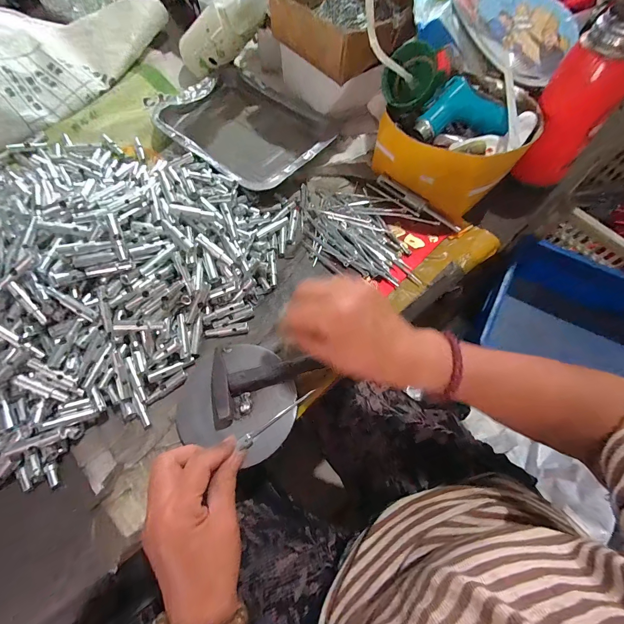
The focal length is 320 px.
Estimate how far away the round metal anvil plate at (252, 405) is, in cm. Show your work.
Edge pixels: (243, 343), (244, 468)
True size across the view ≈ 13.5 cm
Size in pixels = √((244 - 243)² + (468 - 343)²) = 125 px
Distance = focal length × true size / size in pixels = 320 × 13.5 / 125 = 34.6 cm
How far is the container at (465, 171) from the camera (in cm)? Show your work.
Edge pixels: (520, 88), (424, 201)
True size across the view ≈ 19.7 cm
Size in pixels = √((520 - 424)² + (201 - 88)²) = 148 px
Distance = focal length × true size / size in pixels = 320 × 19.7 / 148 = 42.6 cm
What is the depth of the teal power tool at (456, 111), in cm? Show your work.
Edge pixels: (415, 122), (508, 122)
True size across the view ≈ 11.3 cm
Size in pixels = 508 - 415 = 93 px
Distance = focal length × true size / size in pixels = 320 × 11.3 / 93 = 38.9 cm
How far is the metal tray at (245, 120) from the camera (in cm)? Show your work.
Edge pixels: (152, 114), (339, 125)
True size across the view ≈ 29.3 cm
Size in pixels = √((339 - 152)² + (125 - 114)²) = 187 px
Distance = focal length × true size / size in pixels = 320 × 29.3 / 187 = 50.1 cm
